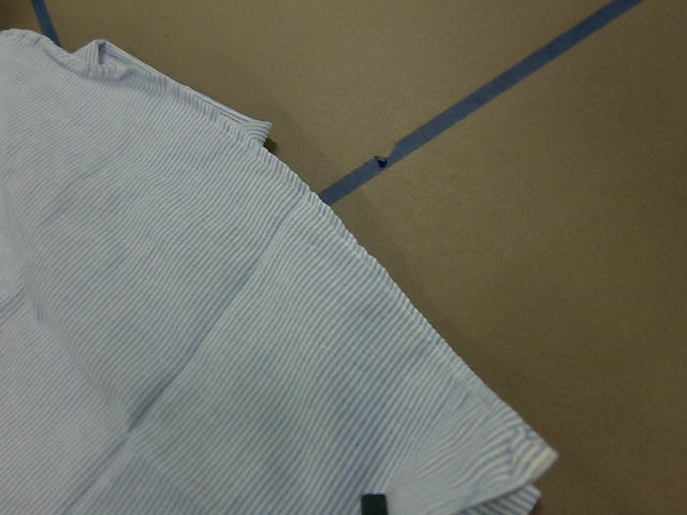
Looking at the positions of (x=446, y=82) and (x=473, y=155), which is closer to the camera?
(x=473, y=155)

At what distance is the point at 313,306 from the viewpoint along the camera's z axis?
20.1cm

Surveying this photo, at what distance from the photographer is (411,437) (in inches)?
7.05

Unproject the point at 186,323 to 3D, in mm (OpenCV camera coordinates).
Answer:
(-68, 29, 212)

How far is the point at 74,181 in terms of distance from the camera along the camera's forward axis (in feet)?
0.82

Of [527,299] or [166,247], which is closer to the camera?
[527,299]

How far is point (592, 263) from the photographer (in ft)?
0.66

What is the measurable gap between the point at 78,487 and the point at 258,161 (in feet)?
0.52

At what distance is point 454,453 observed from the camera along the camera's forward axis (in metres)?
0.17

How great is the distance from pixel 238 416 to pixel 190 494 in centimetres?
3.3

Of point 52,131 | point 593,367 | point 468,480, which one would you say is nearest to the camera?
point 468,480

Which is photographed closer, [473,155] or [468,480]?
[468,480]

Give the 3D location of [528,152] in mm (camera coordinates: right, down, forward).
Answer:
(85, -47, 229)

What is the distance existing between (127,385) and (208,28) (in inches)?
9.35

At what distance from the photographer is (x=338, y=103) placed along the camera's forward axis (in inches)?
10.67

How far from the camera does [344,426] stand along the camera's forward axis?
183 mm

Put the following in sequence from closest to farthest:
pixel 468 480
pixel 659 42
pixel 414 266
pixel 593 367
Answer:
1. pixel 468 480
2. pixel 593 367
3. pixel 414 266
4. pixel 659 42

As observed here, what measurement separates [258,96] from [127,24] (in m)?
0.14

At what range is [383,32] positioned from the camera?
286 millimetres

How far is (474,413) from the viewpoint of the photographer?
17.2cm

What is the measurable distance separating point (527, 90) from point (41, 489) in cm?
28.0

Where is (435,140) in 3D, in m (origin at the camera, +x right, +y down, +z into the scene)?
(0.045, -0.057, 0.244)

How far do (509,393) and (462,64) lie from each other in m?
0.17
